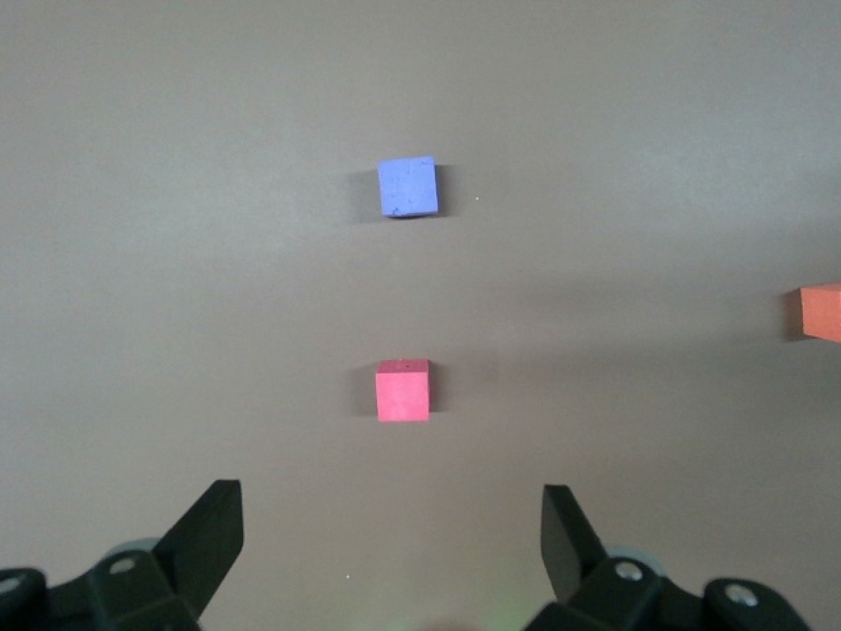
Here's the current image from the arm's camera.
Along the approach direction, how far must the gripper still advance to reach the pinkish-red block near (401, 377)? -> 0.426 metres from the fingertips.
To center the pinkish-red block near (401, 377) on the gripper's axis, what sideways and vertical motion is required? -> Move 0.017 metres left and 0.041 metres down.
